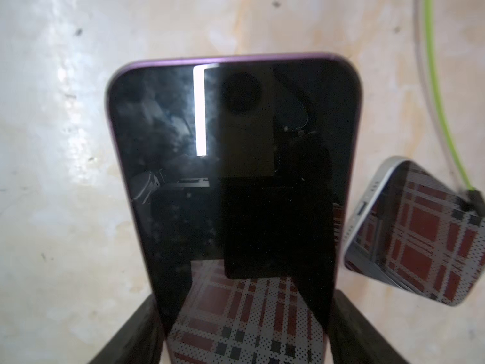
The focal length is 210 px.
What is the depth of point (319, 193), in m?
0.075
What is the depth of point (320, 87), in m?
0.065
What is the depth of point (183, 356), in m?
0.094
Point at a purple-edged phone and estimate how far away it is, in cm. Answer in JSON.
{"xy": [235, 132], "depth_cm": 6.8}
